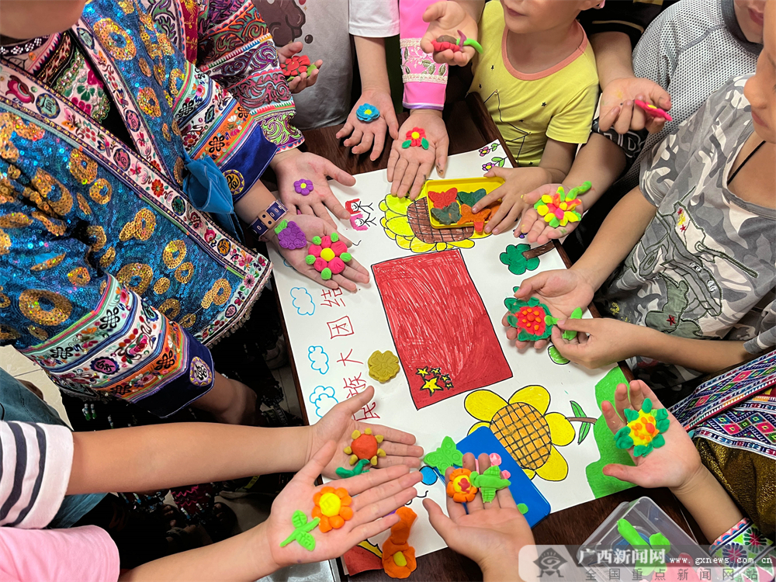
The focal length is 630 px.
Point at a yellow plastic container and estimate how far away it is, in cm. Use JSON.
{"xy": [460, 188], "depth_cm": 76.3}
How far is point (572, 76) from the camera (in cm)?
79.5
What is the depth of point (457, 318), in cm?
66.5
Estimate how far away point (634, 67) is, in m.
0.806
